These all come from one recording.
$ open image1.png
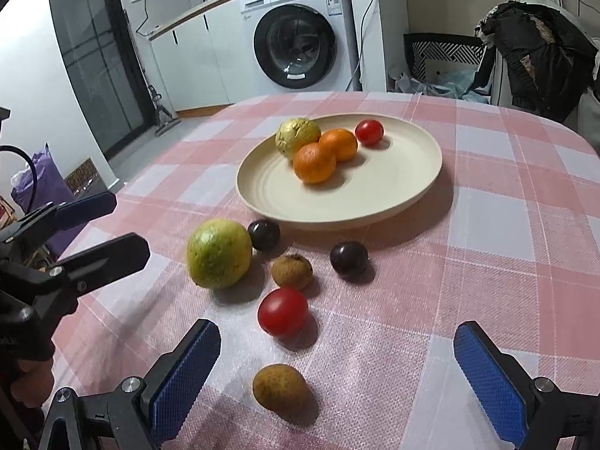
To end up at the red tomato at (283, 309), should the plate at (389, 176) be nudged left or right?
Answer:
Left
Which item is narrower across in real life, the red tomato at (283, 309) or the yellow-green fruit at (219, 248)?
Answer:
The red tomato
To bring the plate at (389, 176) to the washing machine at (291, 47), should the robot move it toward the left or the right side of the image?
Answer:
Left
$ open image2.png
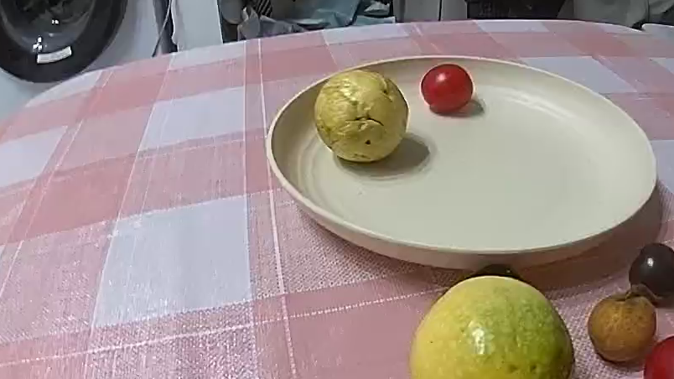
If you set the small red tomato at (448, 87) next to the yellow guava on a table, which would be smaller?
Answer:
The small red tomato
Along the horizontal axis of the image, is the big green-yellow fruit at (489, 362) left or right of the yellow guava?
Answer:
Right
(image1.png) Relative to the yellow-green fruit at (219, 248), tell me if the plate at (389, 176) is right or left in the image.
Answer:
Right
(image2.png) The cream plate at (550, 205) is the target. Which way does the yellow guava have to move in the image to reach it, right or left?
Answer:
Right
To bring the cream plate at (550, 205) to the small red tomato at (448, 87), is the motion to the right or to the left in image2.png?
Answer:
Left
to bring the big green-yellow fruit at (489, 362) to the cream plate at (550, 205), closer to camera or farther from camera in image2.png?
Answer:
Farther
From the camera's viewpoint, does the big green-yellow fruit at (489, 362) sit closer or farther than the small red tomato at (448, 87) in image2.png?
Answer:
Closer
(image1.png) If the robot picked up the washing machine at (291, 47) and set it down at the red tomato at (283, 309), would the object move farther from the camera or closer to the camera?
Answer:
Closer
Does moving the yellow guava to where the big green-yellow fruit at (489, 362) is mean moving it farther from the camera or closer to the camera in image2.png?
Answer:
Closer
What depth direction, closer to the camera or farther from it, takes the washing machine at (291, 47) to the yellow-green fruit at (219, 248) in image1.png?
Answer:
Closer
